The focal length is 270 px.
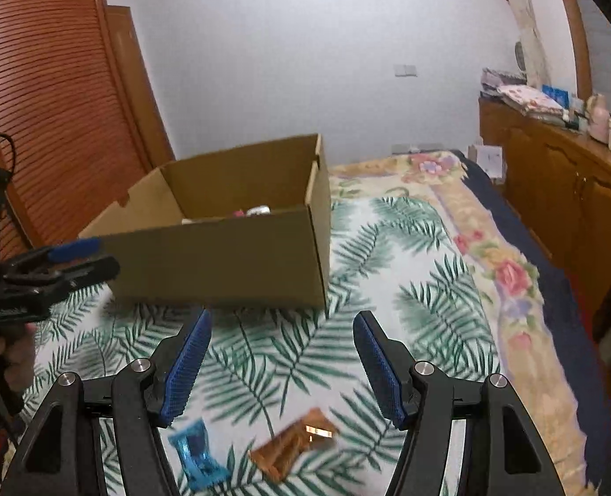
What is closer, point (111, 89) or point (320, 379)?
point (320, 379)

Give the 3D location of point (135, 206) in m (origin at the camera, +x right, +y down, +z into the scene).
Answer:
(-0.276, -0.067, 0.379)

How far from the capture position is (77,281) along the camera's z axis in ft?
0.43

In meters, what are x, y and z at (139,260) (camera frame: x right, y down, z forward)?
(-0.185, 0.015, 0.264)

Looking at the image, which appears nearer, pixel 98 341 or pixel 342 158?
pixel 98 341

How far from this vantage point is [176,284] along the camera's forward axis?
0.28 meters

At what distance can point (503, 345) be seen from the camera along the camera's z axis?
43.7cm

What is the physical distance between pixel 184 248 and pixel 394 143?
2014 mm

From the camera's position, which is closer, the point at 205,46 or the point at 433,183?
the point at 433,183

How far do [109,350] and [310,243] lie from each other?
0.29 m

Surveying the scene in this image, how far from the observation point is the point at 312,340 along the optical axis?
252 mm

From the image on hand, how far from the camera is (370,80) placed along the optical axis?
1.63 m

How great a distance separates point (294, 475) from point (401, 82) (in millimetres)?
2105

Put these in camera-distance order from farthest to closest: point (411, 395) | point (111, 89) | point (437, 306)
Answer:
point (111, 89) > point (437, 306) > point (411, 395)

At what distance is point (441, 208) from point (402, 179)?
28.0 cm

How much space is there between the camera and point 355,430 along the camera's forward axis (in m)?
0.17

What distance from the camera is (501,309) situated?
49.8cm

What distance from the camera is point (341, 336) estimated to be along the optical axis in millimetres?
251

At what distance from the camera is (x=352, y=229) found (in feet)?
1.28

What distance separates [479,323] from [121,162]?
1297 millimetres

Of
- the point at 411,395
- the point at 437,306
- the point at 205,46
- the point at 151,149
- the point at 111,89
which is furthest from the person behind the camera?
the point at 205,46

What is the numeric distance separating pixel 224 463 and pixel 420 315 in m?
0.23

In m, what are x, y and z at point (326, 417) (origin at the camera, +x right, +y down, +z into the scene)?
(0.019, 0.133, 0.183)
